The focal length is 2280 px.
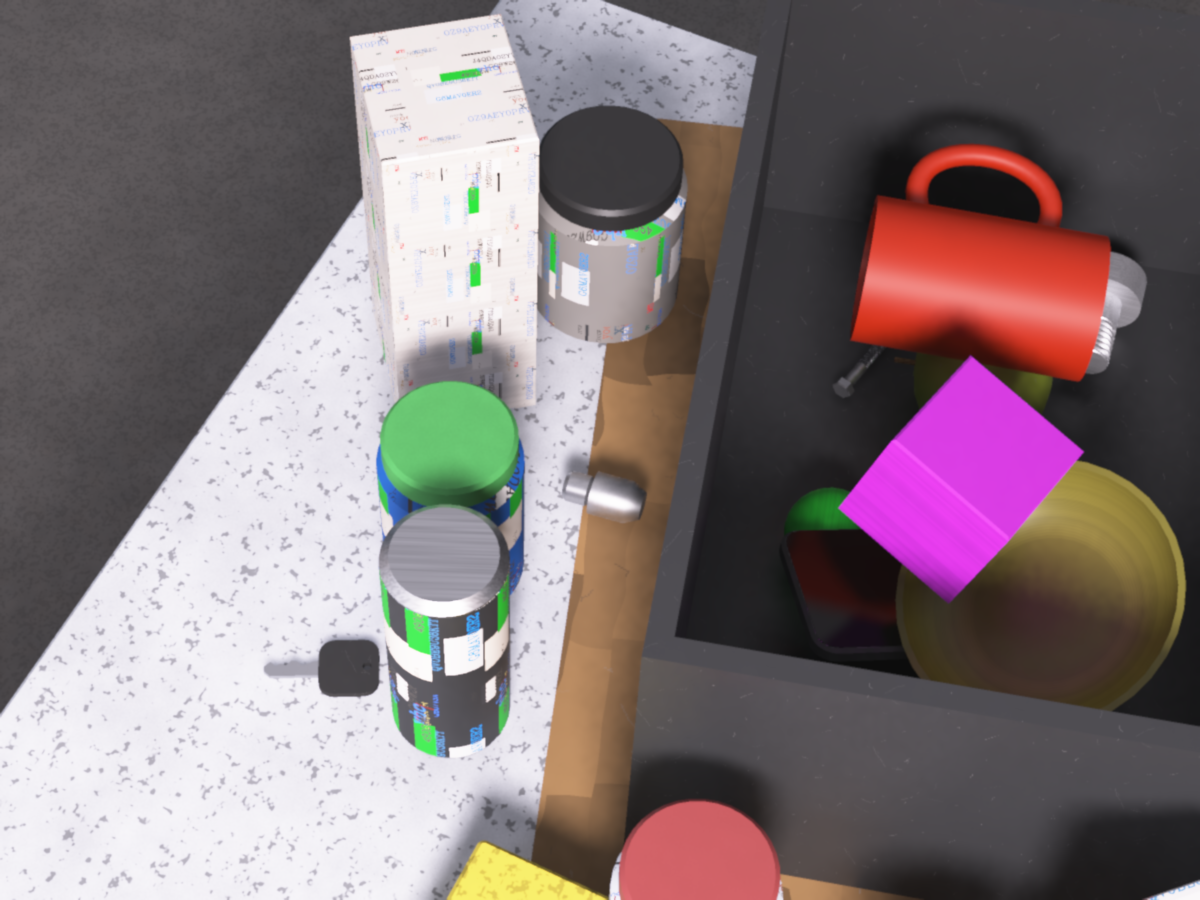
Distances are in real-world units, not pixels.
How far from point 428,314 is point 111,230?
1066mm

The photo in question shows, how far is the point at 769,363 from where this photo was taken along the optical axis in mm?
1139

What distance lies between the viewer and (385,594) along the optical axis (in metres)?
0.921

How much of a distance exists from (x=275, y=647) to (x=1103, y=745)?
15.36 inches

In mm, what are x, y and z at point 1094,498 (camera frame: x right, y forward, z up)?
(212, 981, -21)

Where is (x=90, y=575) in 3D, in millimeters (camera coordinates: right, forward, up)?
(-410, 1841, -101)

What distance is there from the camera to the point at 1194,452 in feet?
3.665

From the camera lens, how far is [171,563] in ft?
3.507

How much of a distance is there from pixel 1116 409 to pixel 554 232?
0.961ft

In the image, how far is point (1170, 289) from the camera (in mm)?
1174

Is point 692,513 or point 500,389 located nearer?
point 692,513

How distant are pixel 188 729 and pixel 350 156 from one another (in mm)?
1148

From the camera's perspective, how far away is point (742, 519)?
3.567ft

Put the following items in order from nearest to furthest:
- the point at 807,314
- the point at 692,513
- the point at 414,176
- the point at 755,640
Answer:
the point at 692,513 < the point at 414,176 < the point at 755,640 < the point at 807,314

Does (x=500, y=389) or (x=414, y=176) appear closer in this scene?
(x=414, y=176)

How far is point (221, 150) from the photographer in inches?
82.58

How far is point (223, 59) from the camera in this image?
2161mm
